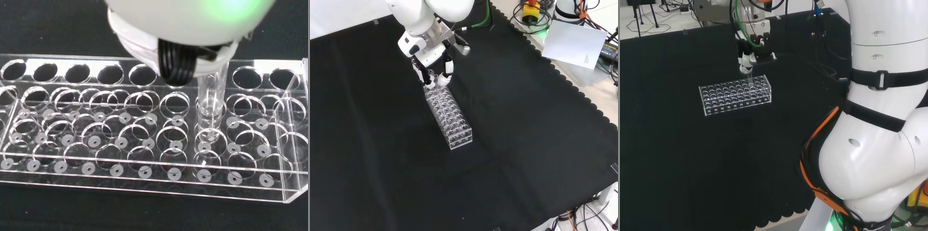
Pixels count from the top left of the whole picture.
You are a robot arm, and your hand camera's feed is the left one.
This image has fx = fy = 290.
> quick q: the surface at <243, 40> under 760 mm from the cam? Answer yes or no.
yes
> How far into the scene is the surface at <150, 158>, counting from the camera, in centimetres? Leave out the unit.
24.8
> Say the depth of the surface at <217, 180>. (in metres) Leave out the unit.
0.235
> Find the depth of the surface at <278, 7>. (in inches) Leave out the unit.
12.9
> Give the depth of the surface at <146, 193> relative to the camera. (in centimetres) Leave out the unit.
23.7
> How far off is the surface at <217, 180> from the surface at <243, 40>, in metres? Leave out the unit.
0.157
